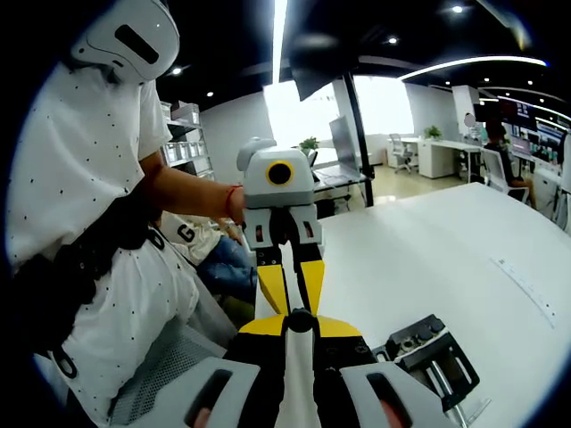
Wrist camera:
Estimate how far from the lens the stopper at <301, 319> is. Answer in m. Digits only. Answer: 0.12
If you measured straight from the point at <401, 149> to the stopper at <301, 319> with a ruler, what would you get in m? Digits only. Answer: 4.46
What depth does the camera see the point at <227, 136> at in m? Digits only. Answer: 3.94
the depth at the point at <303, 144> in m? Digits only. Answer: 3.27
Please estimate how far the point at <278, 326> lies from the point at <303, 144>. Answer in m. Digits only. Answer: 3.55
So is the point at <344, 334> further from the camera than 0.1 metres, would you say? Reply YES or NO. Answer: NO
